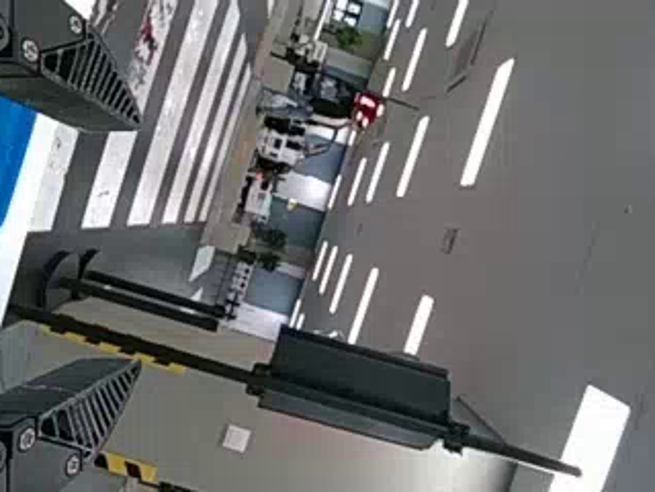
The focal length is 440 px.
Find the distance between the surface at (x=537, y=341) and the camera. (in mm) About 2511 mm from the camera.
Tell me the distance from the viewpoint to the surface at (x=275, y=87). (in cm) I'd estimate 546.4 cm.
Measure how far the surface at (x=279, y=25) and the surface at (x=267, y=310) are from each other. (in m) Best guess: 5.289 m.
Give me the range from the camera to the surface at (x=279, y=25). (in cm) Roughly 524.1 cm.
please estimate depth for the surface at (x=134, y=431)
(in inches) Roughly 82.2 in from the viewpoint.
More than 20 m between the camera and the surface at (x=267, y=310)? no
